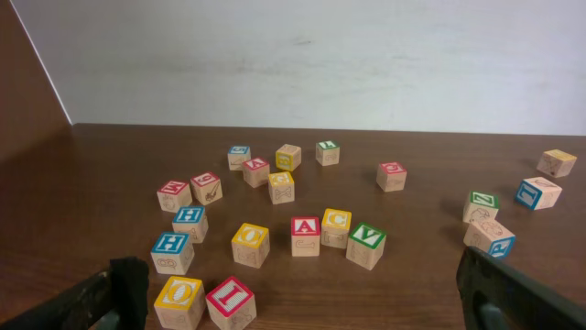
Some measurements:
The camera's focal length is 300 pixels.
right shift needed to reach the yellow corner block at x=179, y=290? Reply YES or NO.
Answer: NO
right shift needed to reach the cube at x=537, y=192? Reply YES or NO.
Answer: YES
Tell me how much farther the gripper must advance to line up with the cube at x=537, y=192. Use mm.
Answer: 253 millimeters
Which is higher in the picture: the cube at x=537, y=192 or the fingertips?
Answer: the cube at x=537, y=192
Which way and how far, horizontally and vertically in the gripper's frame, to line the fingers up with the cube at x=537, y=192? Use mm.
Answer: right by 313 millimeters and down by 125 millimeters
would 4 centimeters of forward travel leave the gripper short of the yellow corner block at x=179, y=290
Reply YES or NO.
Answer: YES
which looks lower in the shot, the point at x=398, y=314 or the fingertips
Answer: the point at x=398, y=314
